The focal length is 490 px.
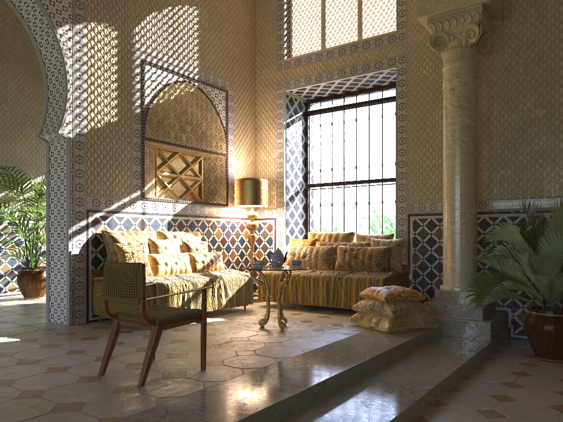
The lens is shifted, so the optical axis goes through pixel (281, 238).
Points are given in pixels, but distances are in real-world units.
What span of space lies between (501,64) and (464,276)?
12.9 ft

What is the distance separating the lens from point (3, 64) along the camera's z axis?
12057 millimetres

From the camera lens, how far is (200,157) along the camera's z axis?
35.8 feet

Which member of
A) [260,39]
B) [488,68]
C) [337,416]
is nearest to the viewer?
[337,416]

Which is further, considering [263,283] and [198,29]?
[198,29]

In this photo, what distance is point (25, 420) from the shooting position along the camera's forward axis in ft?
12.7

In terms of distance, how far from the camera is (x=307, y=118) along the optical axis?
12.4 metres

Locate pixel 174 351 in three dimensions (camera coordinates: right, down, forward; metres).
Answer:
(-1.37, 1.45, 6.24)

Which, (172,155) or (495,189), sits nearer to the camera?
(495,189)

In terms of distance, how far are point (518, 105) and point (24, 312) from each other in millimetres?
10020

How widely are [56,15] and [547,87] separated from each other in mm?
8331

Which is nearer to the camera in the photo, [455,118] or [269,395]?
[269,395]

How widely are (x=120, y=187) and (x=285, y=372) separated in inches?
206

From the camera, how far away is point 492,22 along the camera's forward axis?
8804mm

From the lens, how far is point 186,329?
769cm

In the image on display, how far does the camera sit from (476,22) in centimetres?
817

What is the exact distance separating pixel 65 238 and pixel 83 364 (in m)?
3.17

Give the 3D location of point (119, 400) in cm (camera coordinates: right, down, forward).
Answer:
(-145, 145, 435)

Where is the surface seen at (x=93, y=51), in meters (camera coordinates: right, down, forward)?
(-3.25, -3.23, 8.41)

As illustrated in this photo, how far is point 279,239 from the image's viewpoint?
11.7 m

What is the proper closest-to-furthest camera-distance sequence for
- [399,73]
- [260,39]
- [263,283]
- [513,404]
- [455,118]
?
[513,404] < [263,283] < [455,118] < [399,73] < [260,39]

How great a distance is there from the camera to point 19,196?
12377mm

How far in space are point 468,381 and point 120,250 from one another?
18.5 feet
